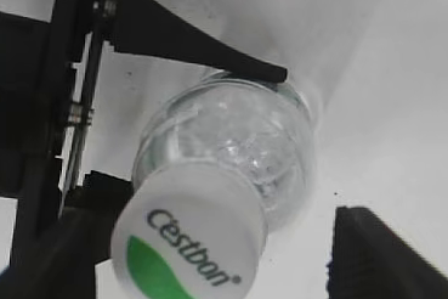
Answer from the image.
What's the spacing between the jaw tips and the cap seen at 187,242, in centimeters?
0.6 cm in a straight line.

